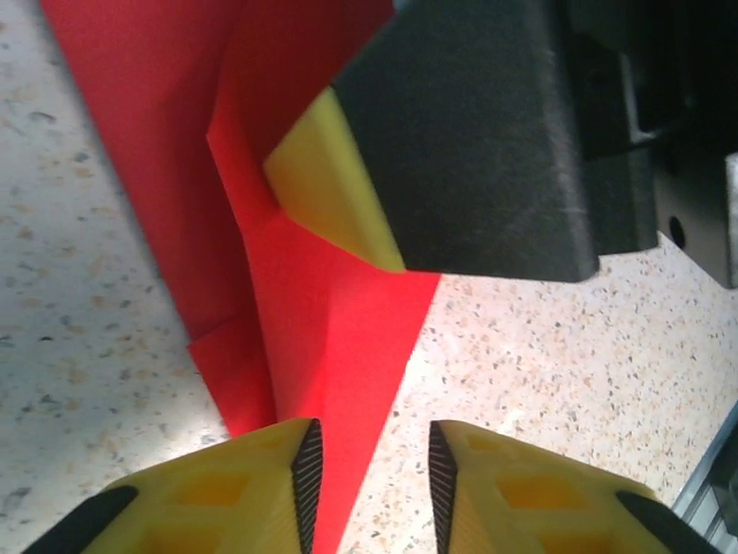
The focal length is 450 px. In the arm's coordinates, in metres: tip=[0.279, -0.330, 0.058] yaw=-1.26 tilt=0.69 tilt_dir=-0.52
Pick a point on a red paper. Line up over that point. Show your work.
Red paper: at (301, 329)
Where the gripper would land: (297, 390)
Error right in the image: about 0.001 m
Error up in the image: about 0.017 m
Image right, in the arm's axes = (cos(yaw), sin(yaw)) = (cos(-1.26), sin(-1.26)) = (0.306, -0.952)
Image up, in the arm's axes = (-sin(yaw), cos(yaw)) = (0.952, 0.306)
Move = error right * image right + error up * image up = 0.001 * (0.306, -0.952) + 0.017 * (0.952, 0.306) = (0.016, 0.004) m
Goal = tip + move = (0.279, -0.330) + (0.016, 0.004) = (0.295, -0.326) m
Length of the move = sqrt(0.016^2 + 0.004^2) = 0.016 m
Lined up before moving (within 0.02 m)? 0.016 < 0.02, so yes
